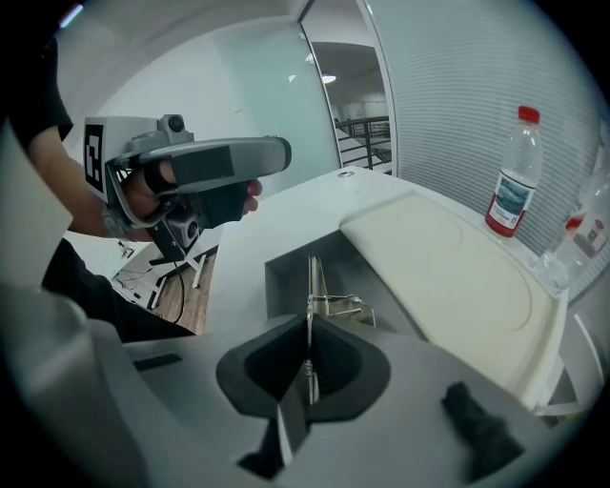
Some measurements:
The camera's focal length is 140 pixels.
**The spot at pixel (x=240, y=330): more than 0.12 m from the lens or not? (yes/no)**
No.

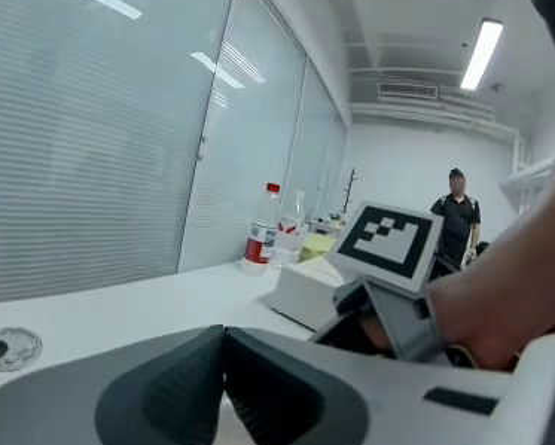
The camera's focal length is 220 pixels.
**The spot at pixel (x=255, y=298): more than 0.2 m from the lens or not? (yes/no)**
Yes.

